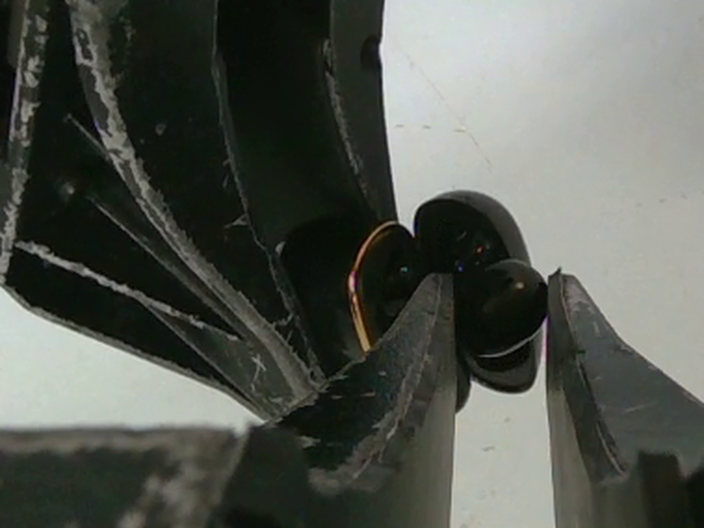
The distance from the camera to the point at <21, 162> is 13.9 cm.
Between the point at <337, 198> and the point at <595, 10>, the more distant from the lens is the point at <595, 10>.
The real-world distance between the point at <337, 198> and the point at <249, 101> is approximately 2.7 cm.
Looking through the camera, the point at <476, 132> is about 45.6 cm away.
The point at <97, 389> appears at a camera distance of 41.5 cm.
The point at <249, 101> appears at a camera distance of 17.4 cm.
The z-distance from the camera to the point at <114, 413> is 41.4 cm.
